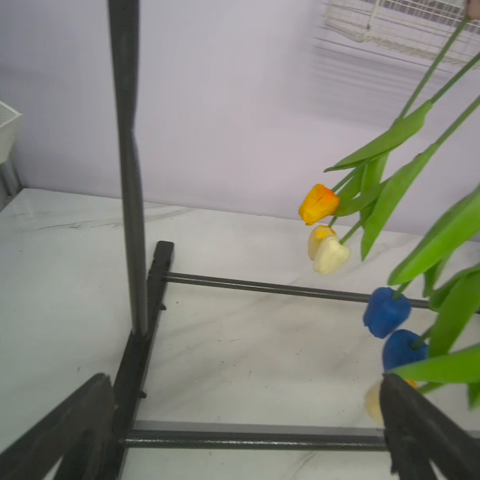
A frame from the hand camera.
**What direction, left or right, puts the gripper in line with the blue tulip at 387,312? Format: JSON**
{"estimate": "right"}

**Estimate the distance between the camera and the blue tulip at 387,312. In mm, please. Roughly is fine. Format: JSON**
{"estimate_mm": 240}

